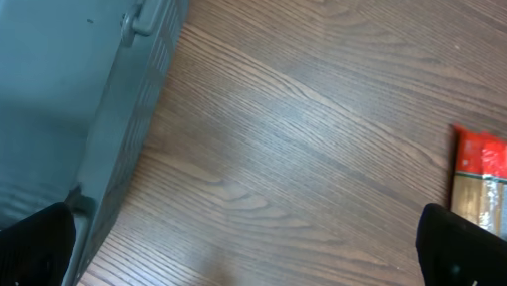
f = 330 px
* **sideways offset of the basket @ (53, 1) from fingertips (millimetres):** left: 240
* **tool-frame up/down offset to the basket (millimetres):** up: 11
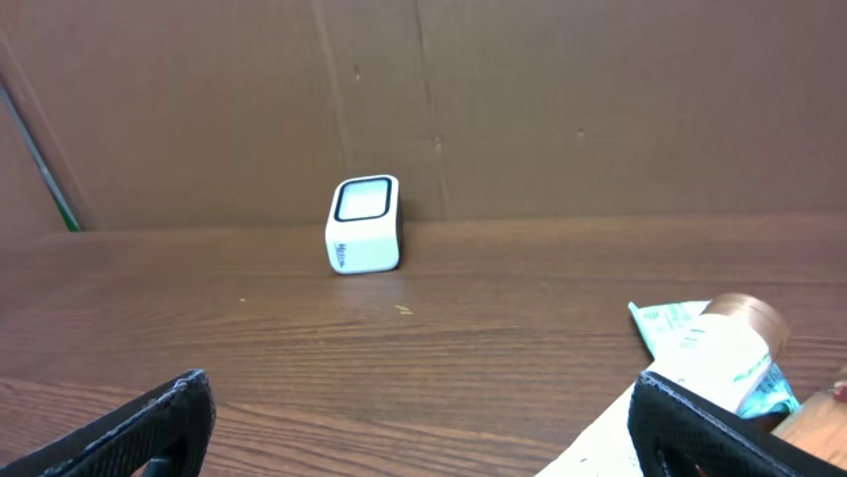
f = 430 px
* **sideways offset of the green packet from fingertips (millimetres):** right: 201
